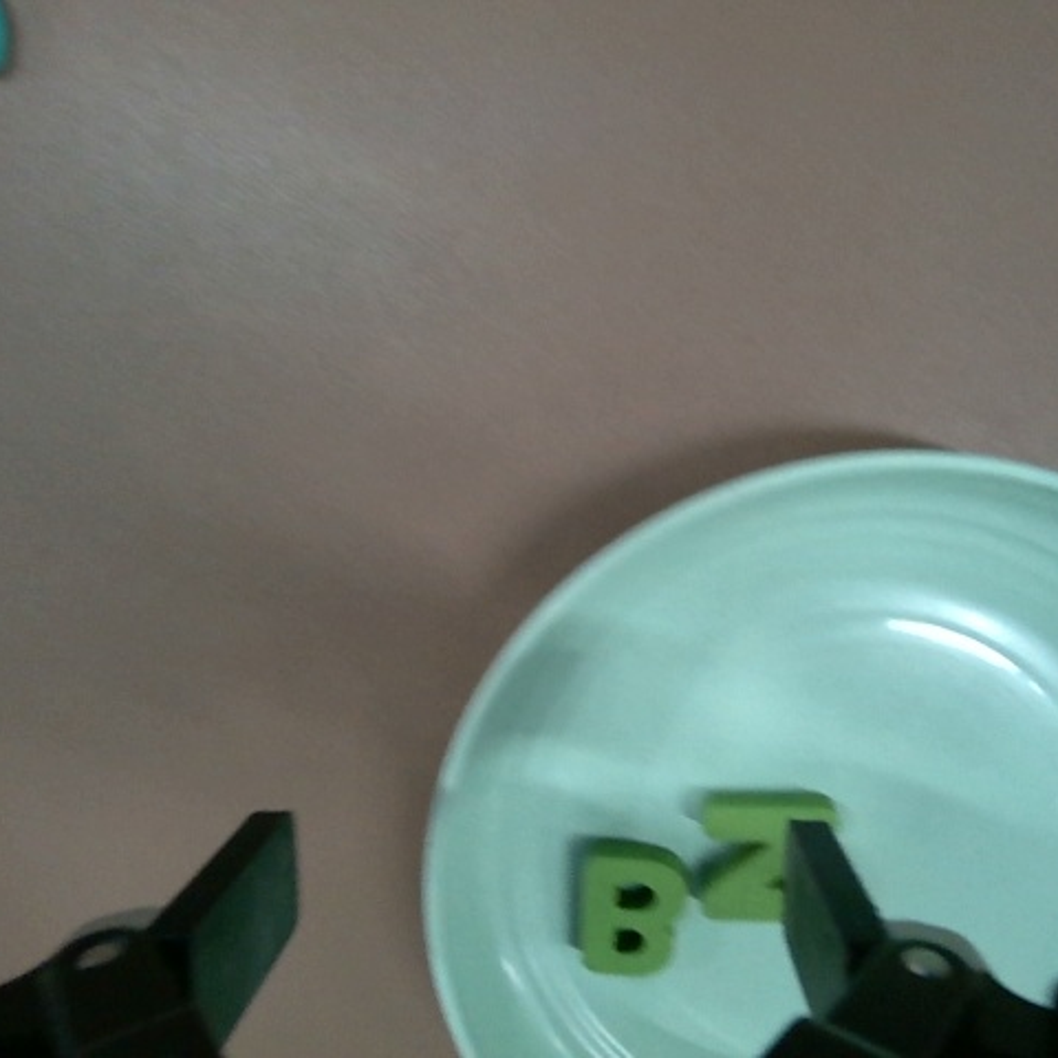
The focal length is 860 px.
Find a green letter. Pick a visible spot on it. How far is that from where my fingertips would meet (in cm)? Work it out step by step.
Where the fingertips would meet: pixel (541, 861), depth ≈ 16.4 cm
Green letter: pixel (629, 882), depth ≈ 19.8 cm
Ahead = object depth - fingertip depth = 19.8 - 16.4 = 3.4 cm
Right of the fingertips ≈ 1.8 cm
Down from the fingertips ≈ 1.8 cm
Total distance = √(ahead² + right² + down²) = √(3.4² + 1.8² + 1.8²) = 4.2 cm
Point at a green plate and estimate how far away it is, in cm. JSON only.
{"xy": [1032, 688], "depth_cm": 19.1}
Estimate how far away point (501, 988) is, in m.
0.197
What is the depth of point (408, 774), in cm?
20.7
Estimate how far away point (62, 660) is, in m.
0.207
